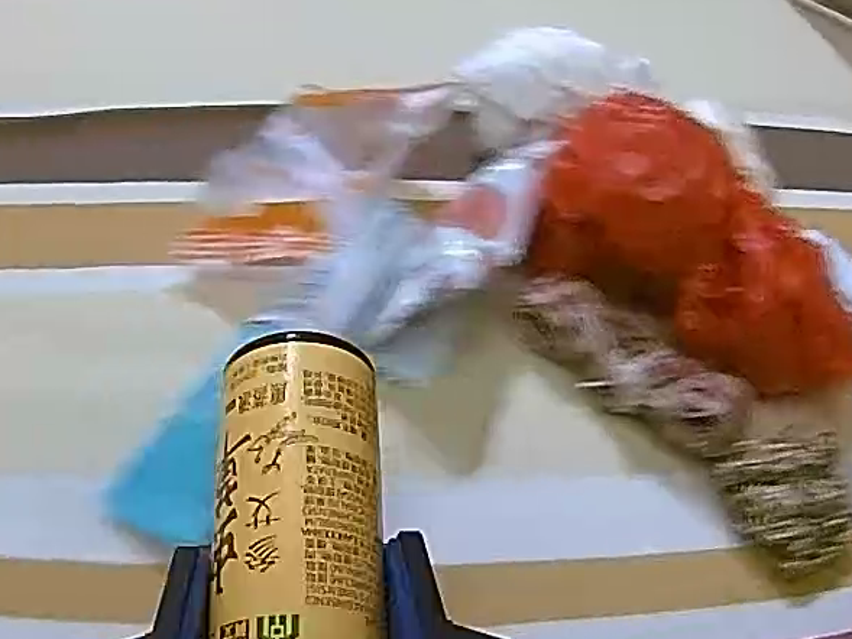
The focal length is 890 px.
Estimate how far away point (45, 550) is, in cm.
15.4
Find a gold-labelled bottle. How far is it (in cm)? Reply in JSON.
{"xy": [295, 534], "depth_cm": 10.9}
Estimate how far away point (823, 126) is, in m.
0.246
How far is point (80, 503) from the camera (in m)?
0.161
